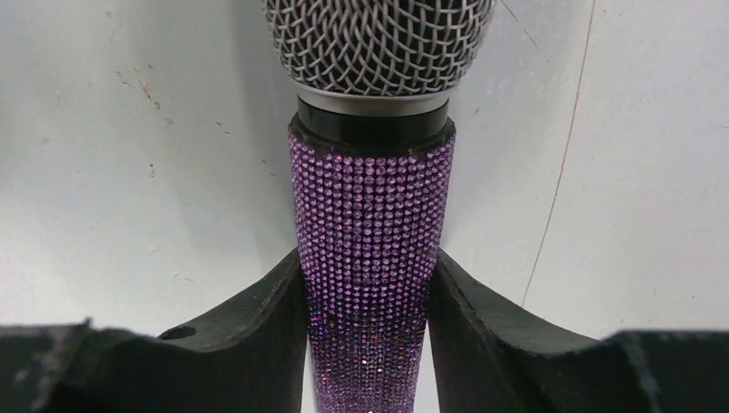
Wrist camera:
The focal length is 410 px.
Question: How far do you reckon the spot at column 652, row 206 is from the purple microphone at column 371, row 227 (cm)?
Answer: 9.9 centimeters

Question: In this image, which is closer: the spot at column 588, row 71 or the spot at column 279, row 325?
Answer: the spot at column 279, row 325

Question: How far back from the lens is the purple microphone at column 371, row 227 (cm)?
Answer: 10.1 centimeters

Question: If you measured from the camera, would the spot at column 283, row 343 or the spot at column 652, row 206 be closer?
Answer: the spot at column 283, row 343

